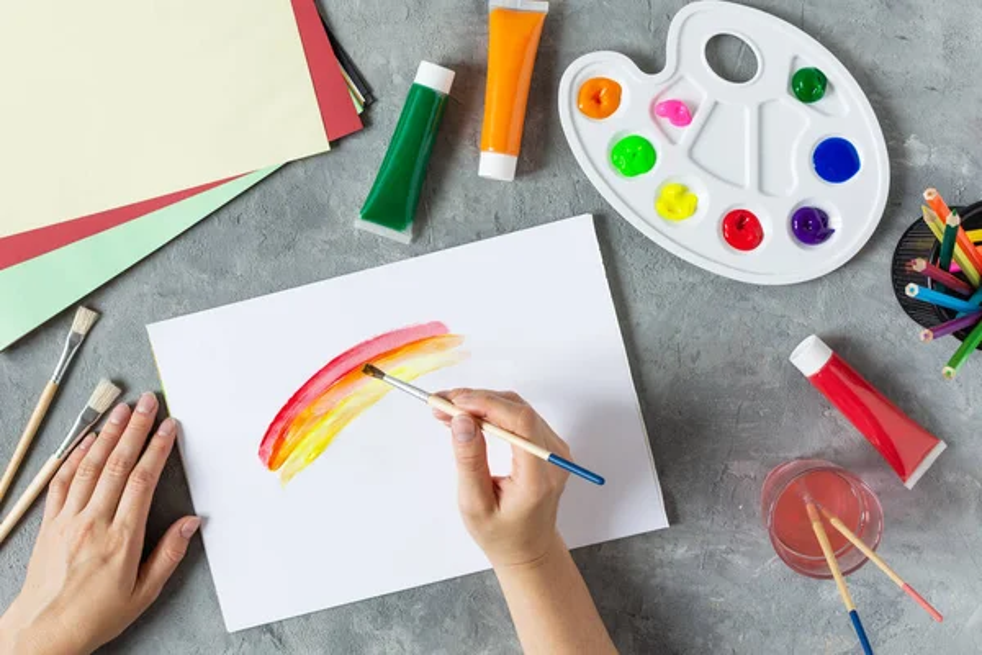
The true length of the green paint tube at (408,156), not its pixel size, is 11.4 centimetres.
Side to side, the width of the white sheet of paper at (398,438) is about 20.7 centimetres.
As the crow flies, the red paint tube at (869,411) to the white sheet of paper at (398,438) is 30.4 centimetres.
